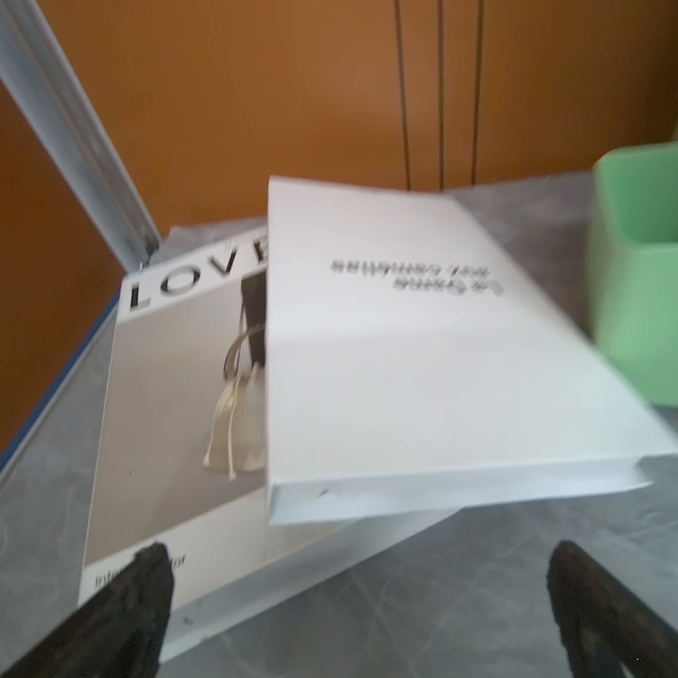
(1) quick check: the thick white book at pixel 180,452 left or right of the tool tip
Tell me briefly.
Solution: Left, I think.
(2) how far is the thick white book at pixel 180,452 in front of gripper along the direction its pointing
Tell me briefly.
Solution: About 97 millimeters, forward only.
